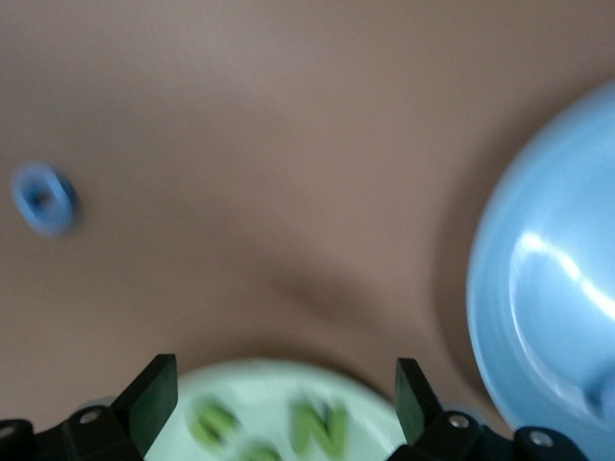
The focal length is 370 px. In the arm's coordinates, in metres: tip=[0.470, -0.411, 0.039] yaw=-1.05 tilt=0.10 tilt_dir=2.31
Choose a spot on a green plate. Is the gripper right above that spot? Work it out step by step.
Green plate: at (270, 383)
Going straight down, the gripper lands at: (298, 340)
Offset right in the image ≈ -0.014 m
Offset up in the image ≈ -0.021 m
Image right, in the arm's axes = (cos(yaw), sin(yaw)) = (cos(-1.05), sin(-1.05)) = (0.498, -0.867)
Image up, in the arm's axes = (-sin(yaw), cos(yaw)) = (0.867, 0.498)
Move = offset right × image right + offset up × image up = -0.014 × (0.498, -0.867) + (-0.021) × (0.867, 0.498) = (-0.025, 0.002) m
Goal = tip + move = (0.470, -0.411) + (-0.025, 0.002) = (0.445, -0.409) m
Length of the move = √((-0.025)² + 0.002²) = 0.025 m
Lined up (within 0.02 m)? 0.025 ≥ 0.02, so no
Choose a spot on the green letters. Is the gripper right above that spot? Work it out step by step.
Green letters: at (323, 428)
Going straight down, the gripper lands at: (298, 340)
Offset right in the image ≈ 0.013 m
Offset up in the image ≈ -0.047 m
Image right, in the arm's axes = (cos(yaw), sin(yaw)) = (cos(-1.05), sin(-1.05)) = (0.498, -0.867)
Image up, in the arm's axes = (-sin(yaw), cos(yaw)) = (0.867, 0.498)
Move = offset right × image right + offset up × image up = 0.013 × (0.498, -0.867) + (-0.047) × (0.867, 0.498) = (-0.034, -0.035) m
Goal = tip + move = (0.470, -0.411) + (-0.034, -0.035) = (0.436, -0.446) m
Length of the move = √((-0.034)² + (-0.035)²) = 0.049 m
Lined up (within 0.02 m)? 0.049 ≥ 0.02, so no
